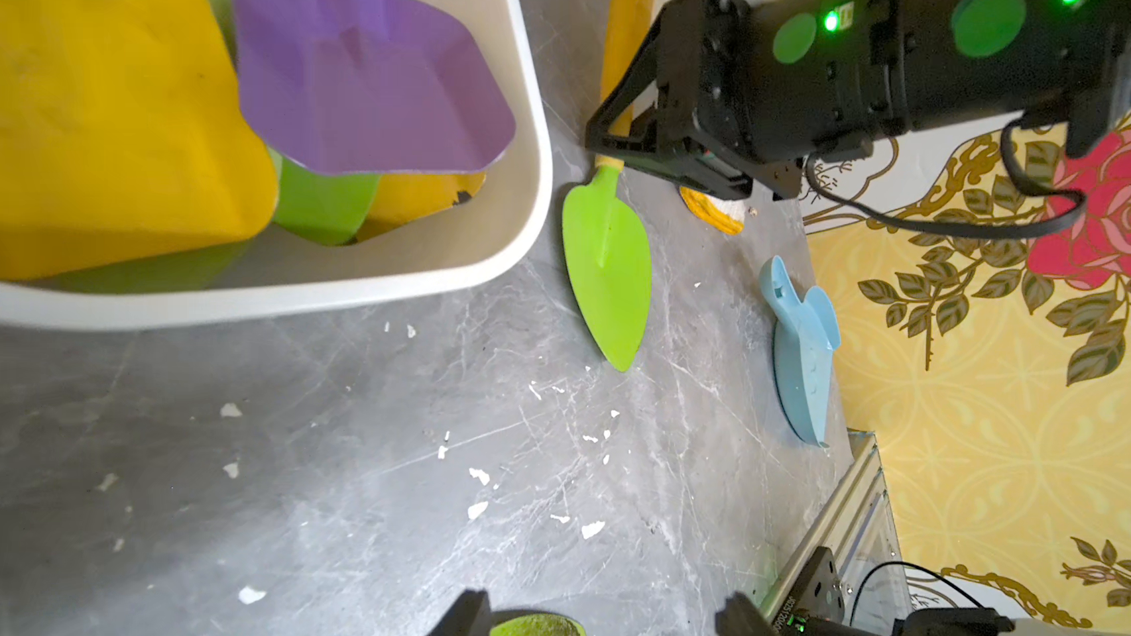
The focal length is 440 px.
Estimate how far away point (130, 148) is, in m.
0.11
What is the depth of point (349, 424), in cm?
16.7
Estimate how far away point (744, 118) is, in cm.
18.3
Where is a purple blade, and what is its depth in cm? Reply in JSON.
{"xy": [368, 83], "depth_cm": 14.0}
